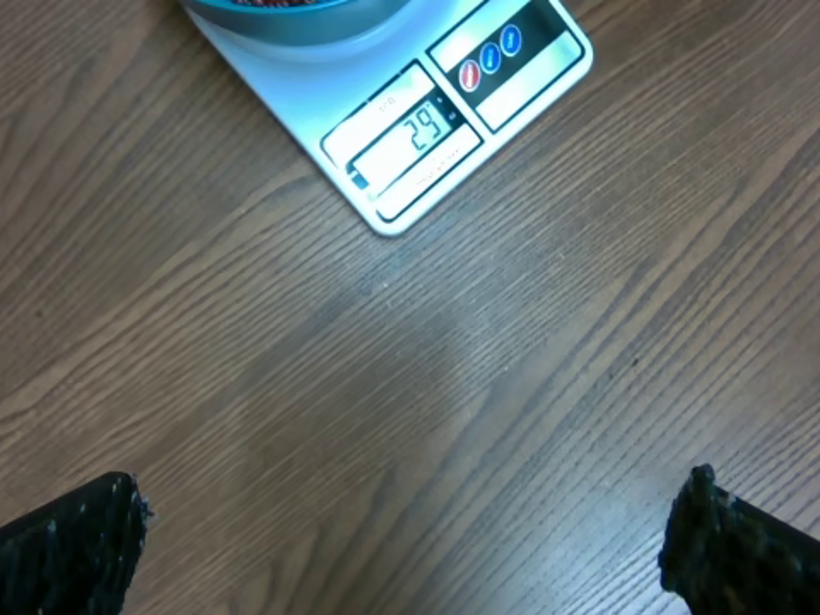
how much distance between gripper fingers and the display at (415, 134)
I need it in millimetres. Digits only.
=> 229
